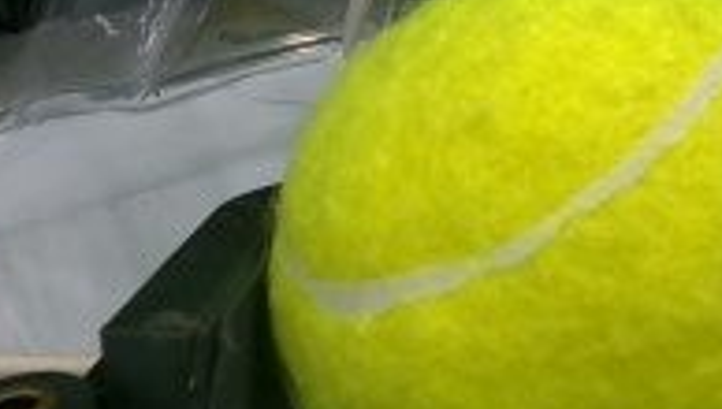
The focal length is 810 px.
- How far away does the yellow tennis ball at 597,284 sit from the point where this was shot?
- I'd say 57 mm.
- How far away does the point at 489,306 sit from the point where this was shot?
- I'd say 61 mm.
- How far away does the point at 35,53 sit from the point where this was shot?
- I'd say 328 mm.
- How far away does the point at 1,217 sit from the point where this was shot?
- I'd say 422 mm.
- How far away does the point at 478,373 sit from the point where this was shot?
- I'd say 61 mm.
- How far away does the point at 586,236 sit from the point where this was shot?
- I'd say 58 mm.
